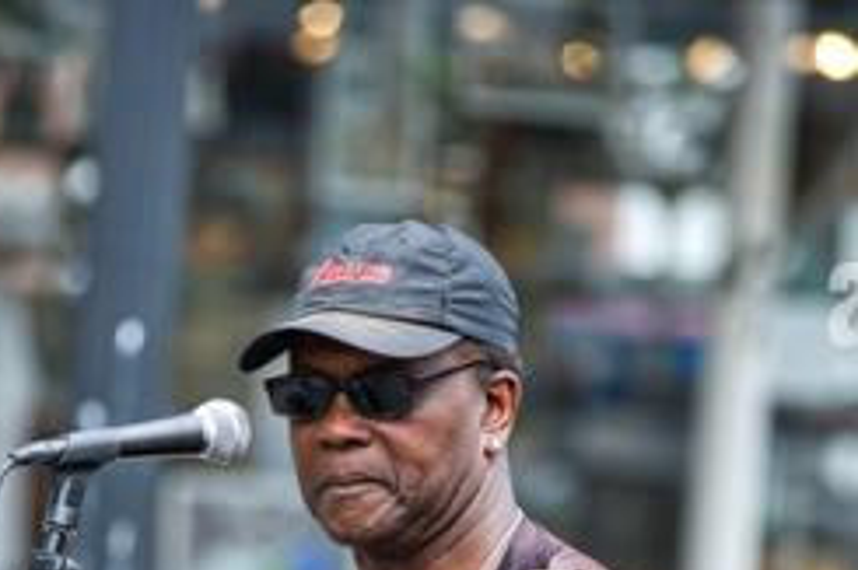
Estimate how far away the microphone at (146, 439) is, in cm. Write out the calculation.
Edge pixels: (10, 454), (251, 436)
Actual span across the line of sight ~ 22.3 cm
Apparent span = sqrt((251 - 10)**2 + (454 - 436)**2) = 242 px
Focal length ~ 7020 px
Distance from the camera = focal length * actual span / apparent span = 7020 * 22.3 / 242 = 646.9 cm
